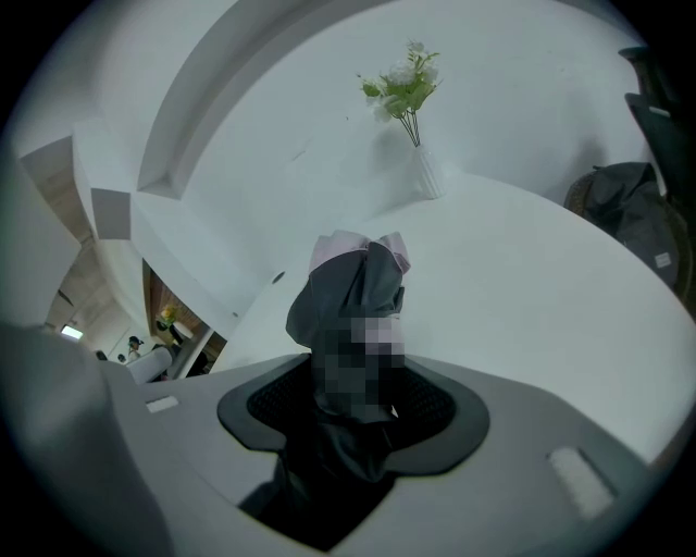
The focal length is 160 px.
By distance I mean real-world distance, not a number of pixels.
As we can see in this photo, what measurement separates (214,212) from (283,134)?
437 millimetres

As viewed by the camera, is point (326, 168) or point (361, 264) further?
point (326, 168)

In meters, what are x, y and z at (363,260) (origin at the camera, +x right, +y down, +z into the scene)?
(0.010, -0.011, 0.116)

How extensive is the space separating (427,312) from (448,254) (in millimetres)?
96

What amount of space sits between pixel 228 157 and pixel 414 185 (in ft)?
2.034

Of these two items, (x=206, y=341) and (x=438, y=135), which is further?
(x=206, y=341)

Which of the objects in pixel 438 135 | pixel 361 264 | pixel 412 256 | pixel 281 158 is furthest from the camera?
pixel 281 158

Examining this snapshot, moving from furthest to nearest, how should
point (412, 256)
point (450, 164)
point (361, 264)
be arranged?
point (450, 164), point (412, 256), point (361, 264)

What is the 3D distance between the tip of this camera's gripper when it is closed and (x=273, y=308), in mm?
357

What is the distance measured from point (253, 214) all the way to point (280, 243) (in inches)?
5.75

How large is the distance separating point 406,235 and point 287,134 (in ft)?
1.459

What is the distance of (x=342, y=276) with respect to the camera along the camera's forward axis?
0.114 meters

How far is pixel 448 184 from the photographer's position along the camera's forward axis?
366 millimetres

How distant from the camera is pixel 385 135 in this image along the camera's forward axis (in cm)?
35.0

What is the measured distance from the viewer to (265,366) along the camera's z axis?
0.271ft

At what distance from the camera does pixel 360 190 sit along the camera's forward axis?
1.485 ft

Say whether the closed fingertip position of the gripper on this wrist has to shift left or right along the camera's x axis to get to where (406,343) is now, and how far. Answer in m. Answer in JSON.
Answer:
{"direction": "right", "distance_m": 0.063}

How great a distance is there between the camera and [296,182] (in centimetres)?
45.7

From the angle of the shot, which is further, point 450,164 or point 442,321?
point 450,164

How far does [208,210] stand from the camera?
54.3cm

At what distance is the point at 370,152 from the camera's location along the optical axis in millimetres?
384

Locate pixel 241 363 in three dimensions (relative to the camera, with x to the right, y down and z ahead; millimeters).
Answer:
(-228, 187, 286)

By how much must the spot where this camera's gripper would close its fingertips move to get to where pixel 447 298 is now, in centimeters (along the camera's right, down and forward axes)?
(11.1, -2.9, 5.2)

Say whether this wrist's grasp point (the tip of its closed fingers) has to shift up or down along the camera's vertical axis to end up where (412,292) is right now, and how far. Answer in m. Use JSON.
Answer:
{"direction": "up", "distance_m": 0.033}

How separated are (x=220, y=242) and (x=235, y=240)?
0.102 metres

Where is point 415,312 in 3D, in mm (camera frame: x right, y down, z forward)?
(73, 40, 170)

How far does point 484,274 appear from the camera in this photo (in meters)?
0.149
